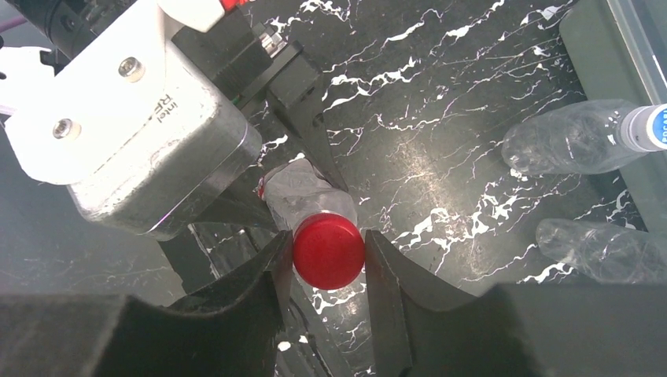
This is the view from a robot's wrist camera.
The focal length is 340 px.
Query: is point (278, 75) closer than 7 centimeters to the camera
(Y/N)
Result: N
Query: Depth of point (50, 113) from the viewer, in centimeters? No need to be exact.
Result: It's 8 centimeters away.
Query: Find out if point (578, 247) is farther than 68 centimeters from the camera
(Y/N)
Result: N
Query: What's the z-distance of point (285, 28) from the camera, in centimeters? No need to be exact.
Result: The camera is 45 centimeters from point (285, 28).
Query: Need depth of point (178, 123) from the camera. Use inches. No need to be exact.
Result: Around 3 inches.
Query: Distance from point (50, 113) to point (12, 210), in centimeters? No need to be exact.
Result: Just about 59 centimeters.
